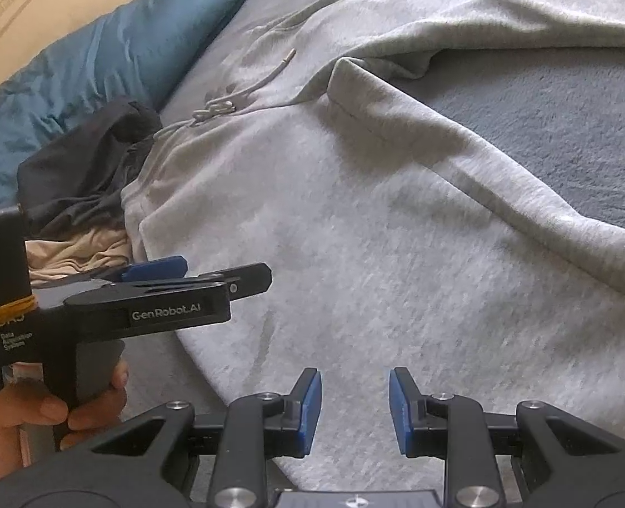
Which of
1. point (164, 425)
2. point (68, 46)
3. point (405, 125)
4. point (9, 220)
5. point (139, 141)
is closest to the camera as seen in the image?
point (164, 425)

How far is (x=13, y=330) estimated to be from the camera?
0.17m

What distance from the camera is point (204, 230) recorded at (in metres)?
0.37

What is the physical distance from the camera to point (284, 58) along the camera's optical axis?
1.469ft

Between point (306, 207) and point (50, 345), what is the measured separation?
19.2cm

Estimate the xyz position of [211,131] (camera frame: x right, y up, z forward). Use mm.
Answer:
(-109, 130, 421)

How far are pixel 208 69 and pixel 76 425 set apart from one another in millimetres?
596

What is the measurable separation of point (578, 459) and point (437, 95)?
27.0 cm

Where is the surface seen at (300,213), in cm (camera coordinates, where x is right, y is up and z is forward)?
(-0.9, 2.9, 29.7)

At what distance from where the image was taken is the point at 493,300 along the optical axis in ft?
0.61

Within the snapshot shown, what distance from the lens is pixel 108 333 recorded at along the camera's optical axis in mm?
191

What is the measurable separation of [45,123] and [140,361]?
1.775 feet

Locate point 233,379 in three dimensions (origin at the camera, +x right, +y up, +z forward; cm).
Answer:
(-5.5, -8.4, 26.9)

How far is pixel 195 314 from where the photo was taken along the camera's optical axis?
204 mm

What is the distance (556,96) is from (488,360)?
0.17 m

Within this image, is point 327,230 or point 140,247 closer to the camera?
point 327,230

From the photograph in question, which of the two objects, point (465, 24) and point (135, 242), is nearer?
point (465, 24)

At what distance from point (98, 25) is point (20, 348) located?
0.94 metres

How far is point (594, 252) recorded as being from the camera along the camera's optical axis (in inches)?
6.14

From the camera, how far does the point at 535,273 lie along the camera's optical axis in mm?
176

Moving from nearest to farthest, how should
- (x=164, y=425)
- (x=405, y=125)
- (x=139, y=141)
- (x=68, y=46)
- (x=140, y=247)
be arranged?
1. (x=164, y=425)
2. (x=405, y=125)
3. (x=140, y=247)
4. (x=139, y=141)
5. (x=68, y=46)

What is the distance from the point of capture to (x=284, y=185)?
320 millimetres
